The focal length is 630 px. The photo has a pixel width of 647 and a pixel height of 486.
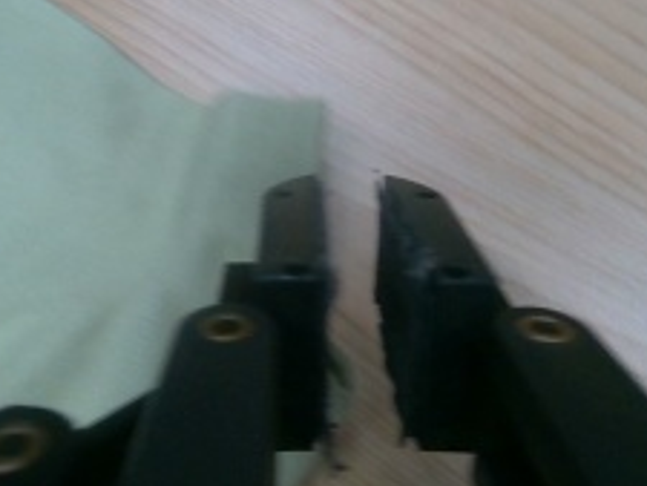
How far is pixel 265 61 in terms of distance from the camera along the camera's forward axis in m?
0.150

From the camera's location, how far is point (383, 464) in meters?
0.125

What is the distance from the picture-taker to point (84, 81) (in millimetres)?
135

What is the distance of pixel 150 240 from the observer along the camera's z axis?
0.116m

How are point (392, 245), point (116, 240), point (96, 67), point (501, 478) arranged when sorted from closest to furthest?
1. point (501, 478)
2. point (392, 245)
3. point (116, 240)
4. point (96, 67)

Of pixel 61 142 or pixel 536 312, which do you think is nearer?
pixel 536 312

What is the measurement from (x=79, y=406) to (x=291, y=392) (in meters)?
0.044

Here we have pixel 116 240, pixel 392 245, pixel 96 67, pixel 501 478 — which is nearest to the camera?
pixel 501 478

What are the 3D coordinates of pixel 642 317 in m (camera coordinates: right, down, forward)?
(0.066, 0.015, 0.135)

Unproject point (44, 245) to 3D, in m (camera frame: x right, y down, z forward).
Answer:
(-0.053, 0.001, 0.116)

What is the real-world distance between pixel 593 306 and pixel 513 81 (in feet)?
0.180

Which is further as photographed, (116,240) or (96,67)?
(96,67)

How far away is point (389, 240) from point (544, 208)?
60 mm

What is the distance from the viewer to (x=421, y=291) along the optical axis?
7.9 centimetres

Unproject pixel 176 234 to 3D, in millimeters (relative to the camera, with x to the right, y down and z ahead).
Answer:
(-27, -2, 115)

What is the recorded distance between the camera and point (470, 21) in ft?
0.508

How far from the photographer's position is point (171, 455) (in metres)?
0.053

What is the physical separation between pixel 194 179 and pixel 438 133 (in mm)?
59

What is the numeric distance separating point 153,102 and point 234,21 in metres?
0.032

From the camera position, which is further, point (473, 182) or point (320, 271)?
point (473, 182)

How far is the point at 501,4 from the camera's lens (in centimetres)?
15.7

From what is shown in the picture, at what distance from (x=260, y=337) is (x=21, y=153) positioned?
87 mm

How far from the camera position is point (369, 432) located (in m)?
0.127
